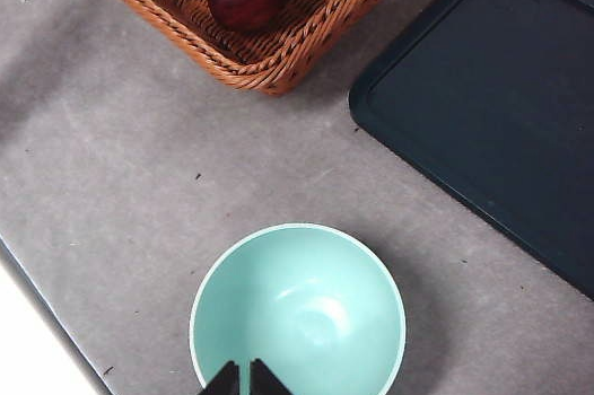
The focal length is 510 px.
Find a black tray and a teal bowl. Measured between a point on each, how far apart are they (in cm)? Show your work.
Black tray: at (479, 96), depth ≈ 34.1 cm
Teal bowl: at (298, 297), depth ≈ 33.9 cm
Gap in the image plane ≈ 18.0 cm
Depth gap = 34.1 - 33.9 = 0.2 cm
Total distance = √(gap in the image plane² + depth gap²) = √(18.0² + 0.2²) = 18.0 cm
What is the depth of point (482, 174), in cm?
32.5
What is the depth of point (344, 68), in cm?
38.2
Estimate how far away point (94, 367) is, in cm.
36.7
